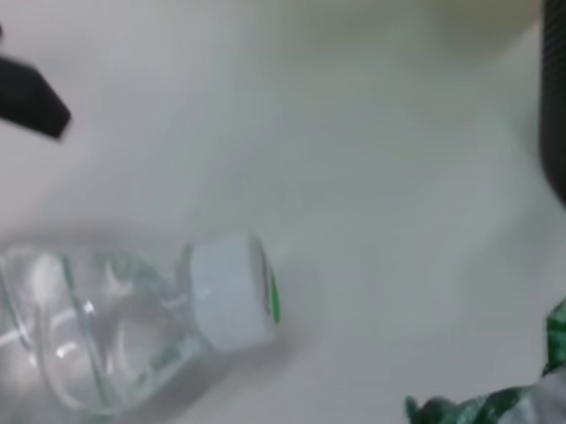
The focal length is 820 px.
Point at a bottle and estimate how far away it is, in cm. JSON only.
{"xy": [71, 330], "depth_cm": 22.0}
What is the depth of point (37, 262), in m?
0.23
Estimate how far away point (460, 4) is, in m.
0.31
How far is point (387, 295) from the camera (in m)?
0.26
